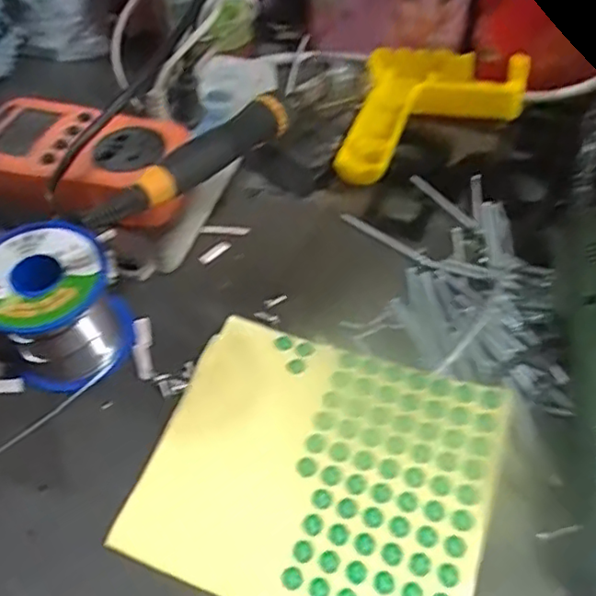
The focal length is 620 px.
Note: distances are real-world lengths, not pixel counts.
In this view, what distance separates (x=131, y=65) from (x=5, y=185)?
0.565 feet

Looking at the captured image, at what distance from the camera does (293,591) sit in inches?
10.15

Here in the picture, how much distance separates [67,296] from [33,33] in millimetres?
369

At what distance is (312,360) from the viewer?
12.76 inches

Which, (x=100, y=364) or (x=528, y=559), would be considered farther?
(x=100, y=364)

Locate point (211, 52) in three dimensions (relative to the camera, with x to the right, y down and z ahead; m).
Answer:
(-0.069, -0.195, 0.489)

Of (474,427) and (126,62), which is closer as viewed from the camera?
(474,427)

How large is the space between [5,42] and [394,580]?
52.1cm

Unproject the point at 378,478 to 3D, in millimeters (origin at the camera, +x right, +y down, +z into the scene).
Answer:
(37, 84, 285)

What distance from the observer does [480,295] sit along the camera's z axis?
0.36 metres

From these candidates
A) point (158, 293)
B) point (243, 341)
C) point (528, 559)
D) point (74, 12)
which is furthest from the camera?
point (74, 12)

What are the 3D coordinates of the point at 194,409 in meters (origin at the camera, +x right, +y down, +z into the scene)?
(-0.052, 0.056, 0.309)

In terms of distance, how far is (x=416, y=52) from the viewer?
0.49m

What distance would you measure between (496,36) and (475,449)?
0.33 m

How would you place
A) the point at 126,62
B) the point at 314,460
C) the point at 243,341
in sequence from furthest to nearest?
the point at 126,62 > the point at 243,341 > the point at 314,460

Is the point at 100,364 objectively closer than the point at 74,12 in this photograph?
Yes

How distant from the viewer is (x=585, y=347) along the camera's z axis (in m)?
0.30

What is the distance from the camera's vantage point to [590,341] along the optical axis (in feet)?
0.98

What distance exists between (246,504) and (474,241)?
22.0 centimetres

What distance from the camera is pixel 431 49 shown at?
0.50 meters

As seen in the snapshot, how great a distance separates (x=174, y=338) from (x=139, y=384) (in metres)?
0.04

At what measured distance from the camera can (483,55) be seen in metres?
0.48

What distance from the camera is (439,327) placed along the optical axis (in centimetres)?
34.7
